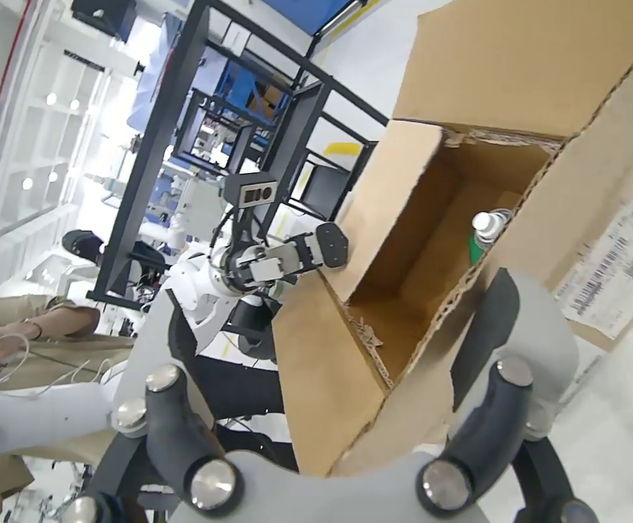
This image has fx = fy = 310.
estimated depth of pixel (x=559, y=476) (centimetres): 6.6
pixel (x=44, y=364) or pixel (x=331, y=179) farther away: pixel (x=331, y=179)
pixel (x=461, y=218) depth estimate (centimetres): 44.7
